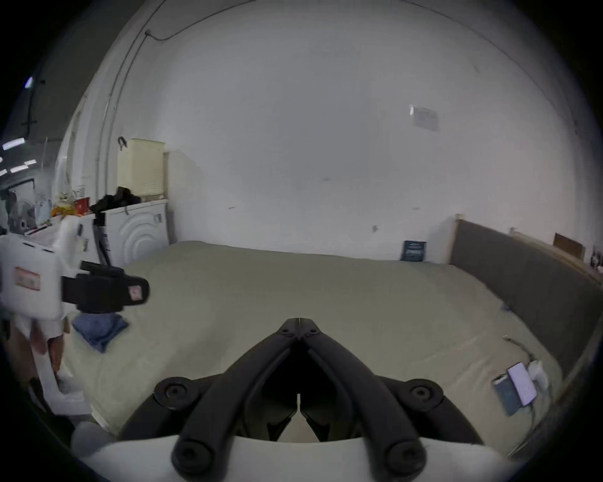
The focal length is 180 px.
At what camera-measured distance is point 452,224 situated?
95.1cm

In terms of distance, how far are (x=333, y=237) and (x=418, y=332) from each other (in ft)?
2.592

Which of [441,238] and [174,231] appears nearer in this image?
[441,238]

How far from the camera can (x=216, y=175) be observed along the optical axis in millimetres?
1163

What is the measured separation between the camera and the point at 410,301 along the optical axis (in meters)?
0.594

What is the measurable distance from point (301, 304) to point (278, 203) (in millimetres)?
738

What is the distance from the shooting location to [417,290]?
0.666 m

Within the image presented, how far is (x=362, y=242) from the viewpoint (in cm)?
111.6

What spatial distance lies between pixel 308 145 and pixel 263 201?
476 millimetres

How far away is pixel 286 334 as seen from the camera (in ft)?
0.293

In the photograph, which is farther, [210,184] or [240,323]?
[210,184]

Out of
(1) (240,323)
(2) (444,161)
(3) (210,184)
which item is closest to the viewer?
(1) (240,323)

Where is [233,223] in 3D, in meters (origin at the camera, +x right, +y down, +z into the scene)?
(-0.491, -0.132, 1.232)

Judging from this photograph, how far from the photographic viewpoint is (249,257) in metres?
1.031

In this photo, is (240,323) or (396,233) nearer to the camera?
(240,323)

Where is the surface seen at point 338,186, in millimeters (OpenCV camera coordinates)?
(227, -337, 1054)

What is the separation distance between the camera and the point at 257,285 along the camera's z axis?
70.6 cm

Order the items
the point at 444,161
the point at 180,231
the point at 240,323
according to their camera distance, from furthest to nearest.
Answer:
the point at 180,231 > the point at 444,161 > the point at 240,323

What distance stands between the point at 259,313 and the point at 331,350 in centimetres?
51.3

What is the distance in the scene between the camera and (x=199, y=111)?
1.043 m

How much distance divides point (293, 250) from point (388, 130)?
1019 mm

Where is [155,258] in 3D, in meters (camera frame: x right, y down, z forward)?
(-0.907, 0.106, 0.865)

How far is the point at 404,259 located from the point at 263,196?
1.049 metres
